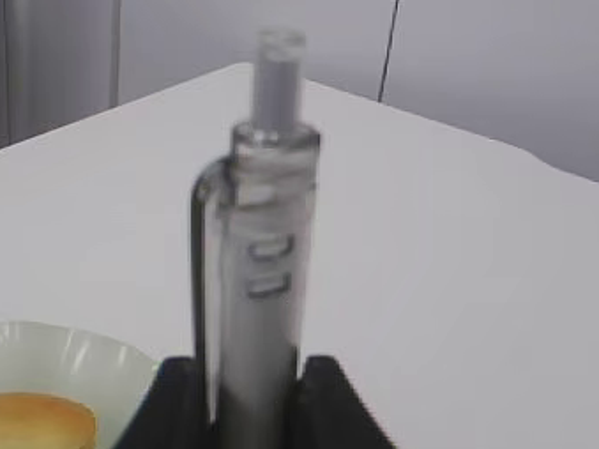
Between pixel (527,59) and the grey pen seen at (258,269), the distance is 94.0 centimetres.
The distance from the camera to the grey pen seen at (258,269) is 10.3 centimetres.
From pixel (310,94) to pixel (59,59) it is 51.4 centimetres.
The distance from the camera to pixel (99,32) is 131.5 centimetres.
